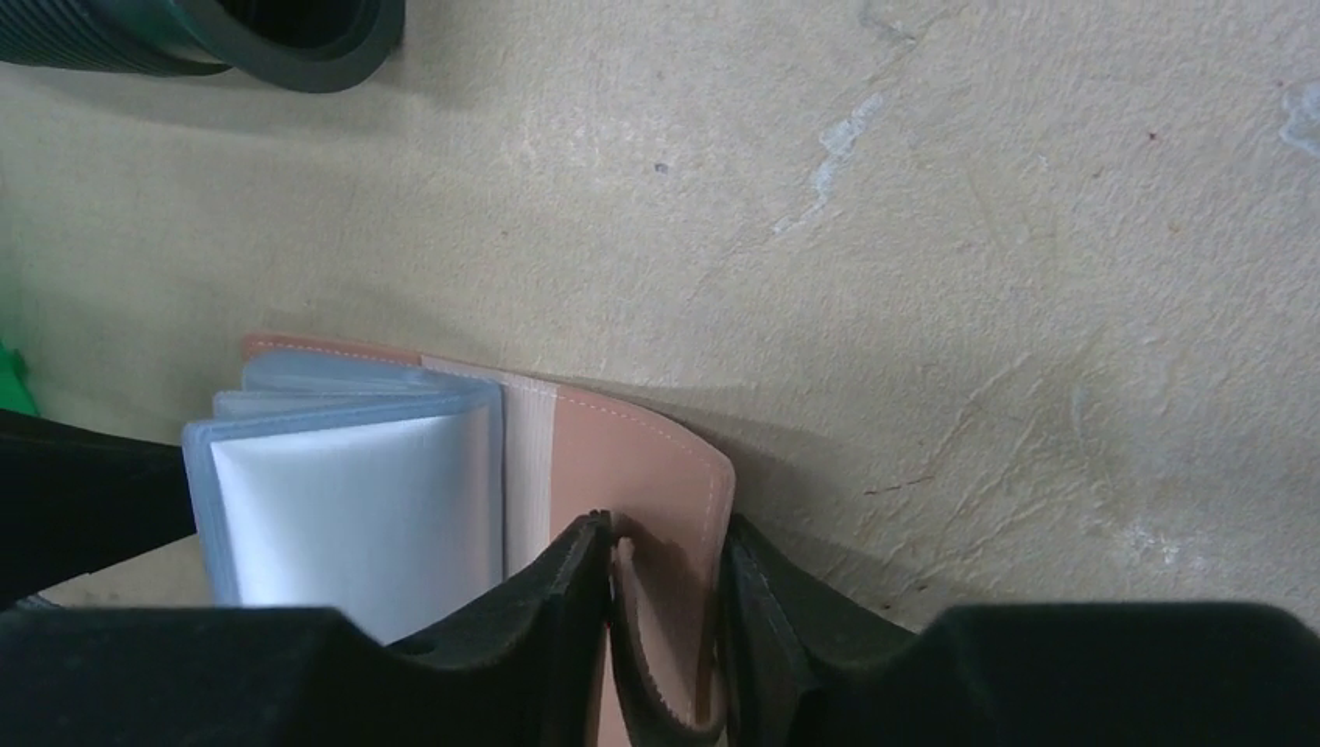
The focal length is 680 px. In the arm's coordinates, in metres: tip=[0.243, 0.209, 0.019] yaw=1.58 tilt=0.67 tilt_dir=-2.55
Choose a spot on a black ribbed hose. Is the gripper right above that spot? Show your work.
Black ribbed hose: at (308, 45)
Going straight down, the gripper lands at: (663, 502)
Gap right in the picture ≈ -0.071 m
Gap up in the picture ≈ 0.095 m
Picture right, in the arm's axes = (cos(yaw), sin(yaw)) = (cos(1.58), sin(1.58)) = (-0.009, 1.000)
Picture up, in the arm's axes = (-sin(yaw), cos(yaw)) = (-1.000, -0.009)
Move = gap right × picture right + gap up × picture up = -0.071 × (-0.009, 1.000) + 0.095 × (-1.000, -0.009) = (-0.094, -0.072) m
Goal = tip + move = (0.243, 0.209) + (-0.094, -0.072) = (0.149, 0.137) m
Length of the move = √((-0.094)² + (-0.072)²) = 0.118 m
Lined up (within 0.02 m)? 0.118 ≥ 0.02, so no
